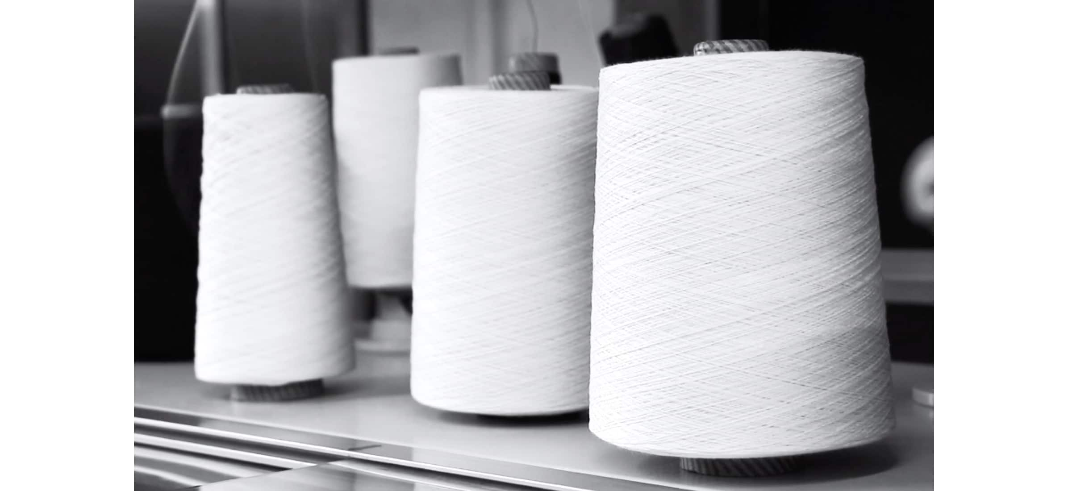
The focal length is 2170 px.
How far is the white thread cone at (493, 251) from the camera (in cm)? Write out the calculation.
Edge pixels: (508, 90), (498, 416)
Actual span ≈ 14.6 cm
Span in pixels = √((508 - 498)² + (416 - 90)²) = 326 px
Depth = focal length · actual span / span in pixels = 2170 · 14.6 / 326 = 97.2 cm
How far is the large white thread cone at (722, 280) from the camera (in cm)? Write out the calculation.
Edge pixels: (740, 53), (740, 460)
Actual span ≈ 15.8 cm
Span in pixels = 460 - 53 = 407 px
Depth = focal length · actual span / span in pixels = 2170 · 15.8 / 407 = 84.2 cm
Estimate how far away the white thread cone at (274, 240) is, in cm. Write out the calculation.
Edge pixels: (278, 93), (276, 386)
Actual span ≈ 14.4 cm
Span in pixels = √((278 - 276)² + (386 - 93)²) = 293 px
Depth = focal length · actual span / span in pixels = 2170 · 14.4 / 293 = 106.6 cm
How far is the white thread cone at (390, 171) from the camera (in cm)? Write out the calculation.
Edge pixels: (394, 55), (403, 288)
Actual span ≈ 12.7 cm
Span in pixels = √((403 - 394)² + (288 - 55)²) = 233 px
Depth = focal length · actual span / span in pixels = 2170 · 12.7 / 233 = 118.3 cm
